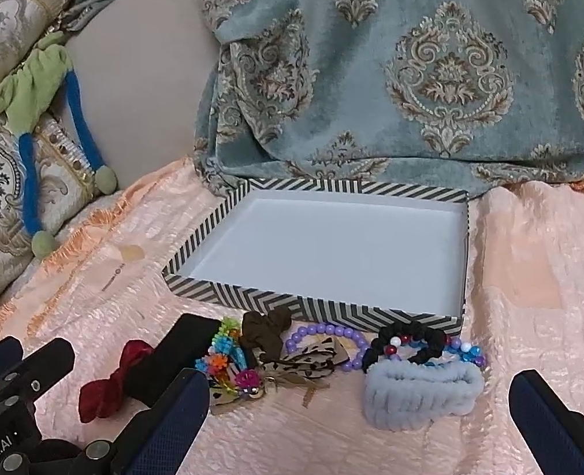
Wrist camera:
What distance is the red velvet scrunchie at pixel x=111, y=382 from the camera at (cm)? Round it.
29 centimeters

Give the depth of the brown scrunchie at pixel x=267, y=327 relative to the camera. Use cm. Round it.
30 centimeters

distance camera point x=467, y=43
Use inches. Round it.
18 inches

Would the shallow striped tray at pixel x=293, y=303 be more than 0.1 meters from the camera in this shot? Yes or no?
yes

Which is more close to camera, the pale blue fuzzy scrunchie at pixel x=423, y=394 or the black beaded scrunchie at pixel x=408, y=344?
the pale blue fuzzy scrunchie

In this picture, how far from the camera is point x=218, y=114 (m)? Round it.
0.64 meters

